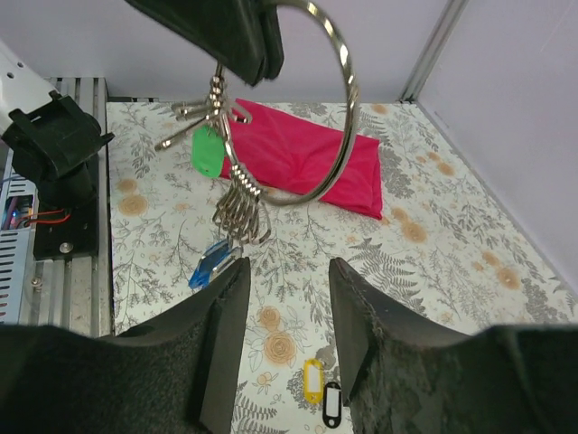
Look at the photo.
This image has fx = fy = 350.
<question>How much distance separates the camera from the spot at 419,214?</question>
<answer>Roughly 63.6 cm.</answer>
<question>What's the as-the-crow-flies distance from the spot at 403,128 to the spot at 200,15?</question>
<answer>Roughly 72.8 cm.</answer>
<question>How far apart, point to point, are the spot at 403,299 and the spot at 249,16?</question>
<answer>Roughly 46.0 cm.</answer>
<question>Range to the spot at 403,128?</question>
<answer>Roughly 80.2 cm.</answer>
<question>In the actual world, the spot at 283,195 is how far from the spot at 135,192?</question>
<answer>Roughly 22.7 cm.</answer>
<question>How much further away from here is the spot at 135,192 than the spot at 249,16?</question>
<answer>Roughly 39.0 cm.</answer>
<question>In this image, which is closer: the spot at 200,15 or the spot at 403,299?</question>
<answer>The spot at 200,15.</answer>
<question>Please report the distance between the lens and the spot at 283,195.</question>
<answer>Roughly 58.6 cm.</answer>
